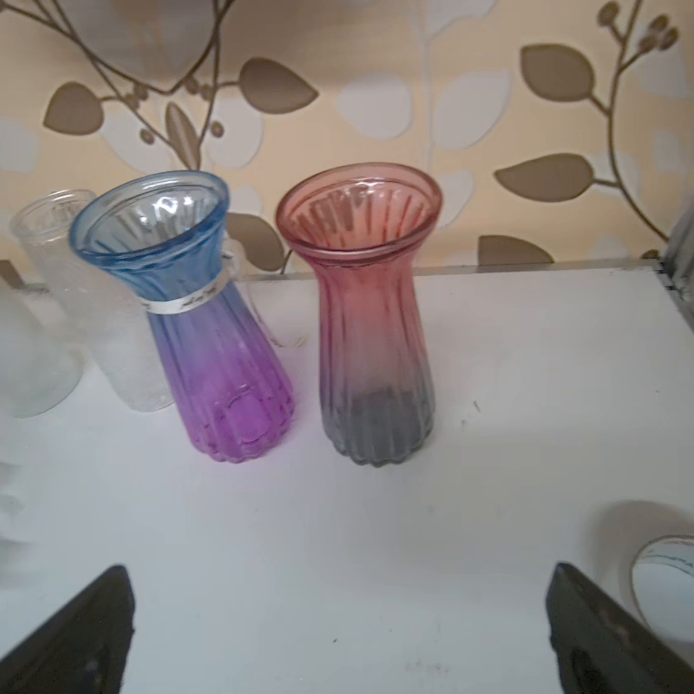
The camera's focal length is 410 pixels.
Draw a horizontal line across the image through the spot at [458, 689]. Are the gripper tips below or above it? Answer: Above
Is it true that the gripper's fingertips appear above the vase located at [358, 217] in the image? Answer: No
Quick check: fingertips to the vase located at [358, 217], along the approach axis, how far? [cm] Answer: Approximately 23.0 cm
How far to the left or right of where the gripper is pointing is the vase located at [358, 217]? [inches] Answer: Right: 0.7 in
